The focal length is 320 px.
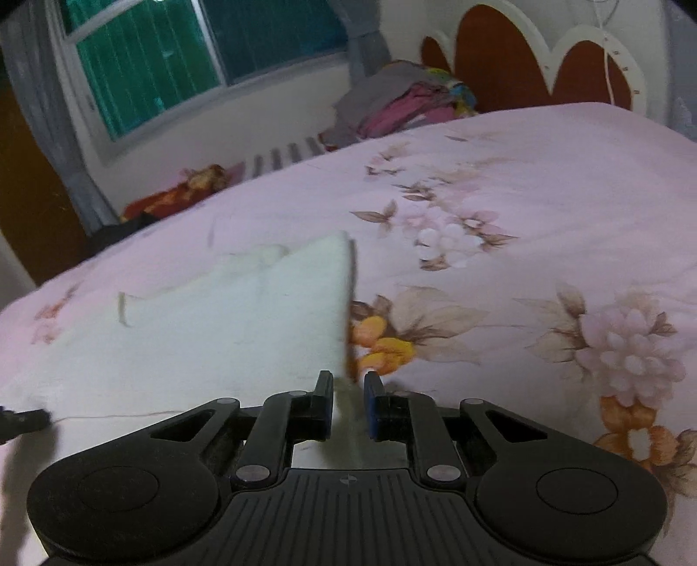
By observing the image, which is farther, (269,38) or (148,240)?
(269,38)

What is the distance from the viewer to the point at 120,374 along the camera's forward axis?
0.234 m

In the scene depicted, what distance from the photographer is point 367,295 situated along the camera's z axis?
9.45 inches

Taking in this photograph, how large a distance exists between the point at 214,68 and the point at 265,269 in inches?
72.03

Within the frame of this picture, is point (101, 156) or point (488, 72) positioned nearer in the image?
point (488, 72)

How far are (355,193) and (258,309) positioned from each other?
192 millimetres

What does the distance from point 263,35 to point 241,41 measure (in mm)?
130

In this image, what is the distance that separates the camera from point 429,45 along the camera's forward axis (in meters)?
1.301

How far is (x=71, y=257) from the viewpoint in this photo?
5.364 ft

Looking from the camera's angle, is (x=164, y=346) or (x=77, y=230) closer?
(x=164, y=346)

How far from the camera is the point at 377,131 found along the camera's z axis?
116.0 centimetres

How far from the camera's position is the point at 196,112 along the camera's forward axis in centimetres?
147.8

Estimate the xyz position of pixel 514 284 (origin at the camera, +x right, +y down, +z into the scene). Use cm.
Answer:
(11.8, -1.3, 20.9)

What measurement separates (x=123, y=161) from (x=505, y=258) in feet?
6.959

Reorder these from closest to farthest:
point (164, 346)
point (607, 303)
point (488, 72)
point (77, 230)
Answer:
point (607, 303)
point (164, 346)
point (488, 72)
point (77, 230)

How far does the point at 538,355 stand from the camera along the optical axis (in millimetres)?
166

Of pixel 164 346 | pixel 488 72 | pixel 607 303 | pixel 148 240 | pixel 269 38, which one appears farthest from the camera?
pixel 269 38

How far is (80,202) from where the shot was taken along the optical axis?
1400 millimetres

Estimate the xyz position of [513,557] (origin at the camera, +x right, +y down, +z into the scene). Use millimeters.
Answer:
(25, 39, 33)

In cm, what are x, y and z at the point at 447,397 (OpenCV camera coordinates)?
(5.3, 5.1, 16.4)

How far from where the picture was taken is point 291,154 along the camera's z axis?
59.73 inches

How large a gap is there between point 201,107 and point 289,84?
0.523m

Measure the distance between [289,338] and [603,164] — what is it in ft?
1.448
